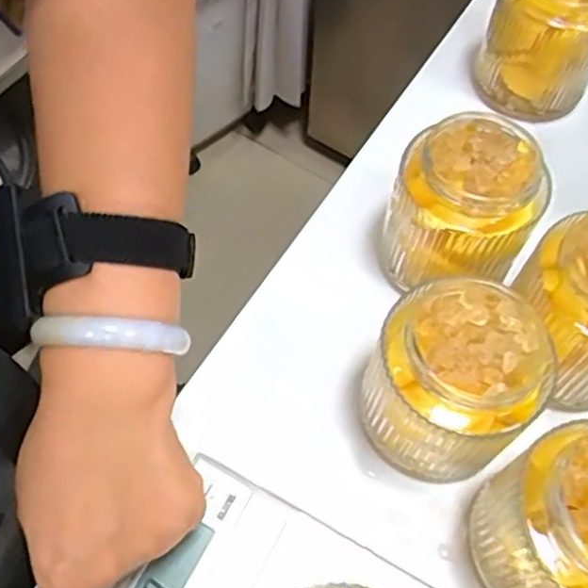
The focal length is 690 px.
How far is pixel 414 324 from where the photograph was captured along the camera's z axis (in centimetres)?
35.2

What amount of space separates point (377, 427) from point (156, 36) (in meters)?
0.244

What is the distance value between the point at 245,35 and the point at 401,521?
3.887ft

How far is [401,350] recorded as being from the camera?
0.353 m

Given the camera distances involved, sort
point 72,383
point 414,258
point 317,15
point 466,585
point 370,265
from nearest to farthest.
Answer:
point 72,383
point 466,585
point 414,258
point 370,265
point 317,15

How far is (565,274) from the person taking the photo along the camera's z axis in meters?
0.366

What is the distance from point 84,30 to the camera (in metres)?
0.262

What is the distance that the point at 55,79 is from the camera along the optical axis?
27.3 centimetres

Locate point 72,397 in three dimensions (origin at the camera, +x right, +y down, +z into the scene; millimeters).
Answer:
(-90, 42, 278)

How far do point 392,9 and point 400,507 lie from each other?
1.001 metres

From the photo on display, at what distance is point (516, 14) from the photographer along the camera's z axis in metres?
0.498

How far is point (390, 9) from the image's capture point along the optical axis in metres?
1.188

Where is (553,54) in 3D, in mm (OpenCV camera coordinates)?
(191, -177, 506)

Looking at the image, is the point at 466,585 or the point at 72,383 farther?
the point at 466,585

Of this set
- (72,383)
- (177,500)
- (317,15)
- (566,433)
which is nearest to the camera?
(72,383)

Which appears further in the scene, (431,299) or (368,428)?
(368,428)

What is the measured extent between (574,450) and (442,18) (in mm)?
966

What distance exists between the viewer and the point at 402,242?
42.7 cm

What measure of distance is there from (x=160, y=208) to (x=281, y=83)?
46.02 inches

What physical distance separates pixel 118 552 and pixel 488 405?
178 mm

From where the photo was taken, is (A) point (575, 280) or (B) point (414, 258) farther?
(B) point (414, 258)

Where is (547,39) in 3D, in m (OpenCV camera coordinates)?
(0.185, -0.187, 0.501)

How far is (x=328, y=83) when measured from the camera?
1.424 m
